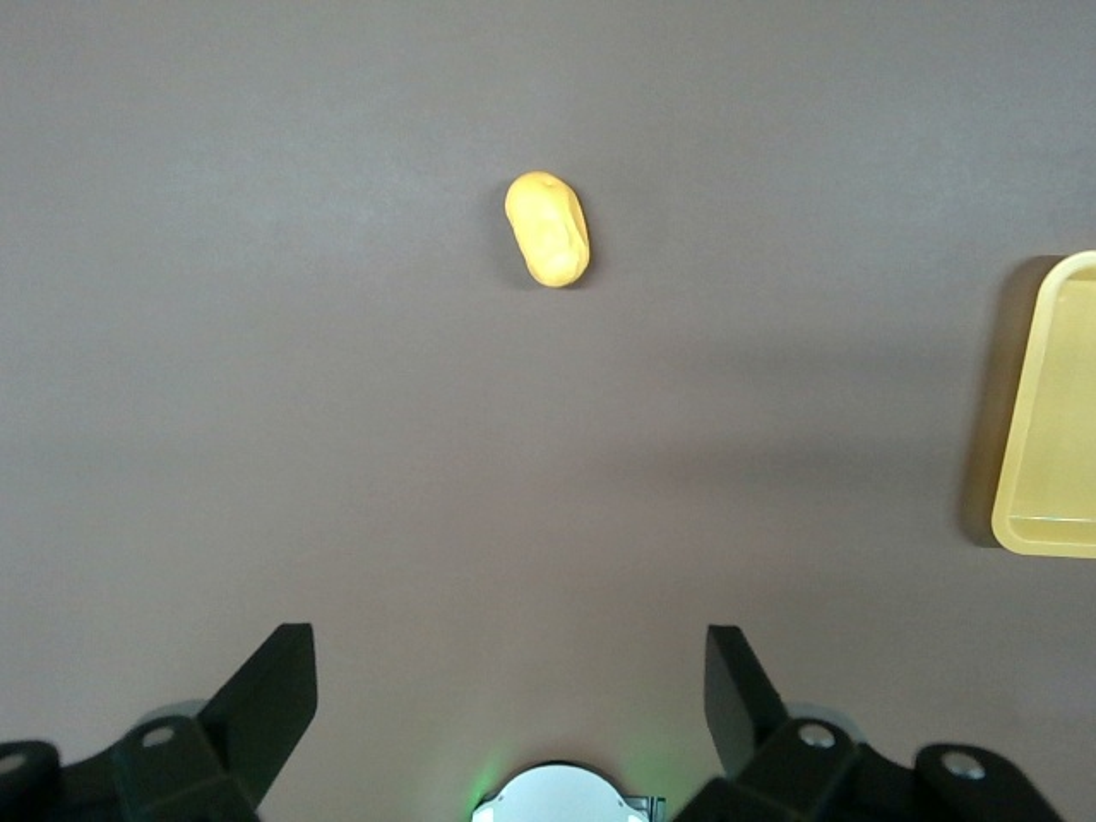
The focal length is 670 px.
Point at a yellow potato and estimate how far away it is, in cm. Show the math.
Location: (550, 226)
Edges: (528, 174), (572, 283)
Span in the image = √((572 − 528)² + (283 − 174)²) = 118 px
Physical span ≈ 8.8 cm
Depth = focal length × physical span ÷ span in the image = 670 × 8.8 ÷ 118 = 50.0 cm
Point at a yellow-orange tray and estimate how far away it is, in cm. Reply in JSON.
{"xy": [1048, 411], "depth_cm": 56.6}
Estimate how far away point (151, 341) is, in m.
0.60
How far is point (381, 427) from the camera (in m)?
0.61
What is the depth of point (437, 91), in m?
0.54
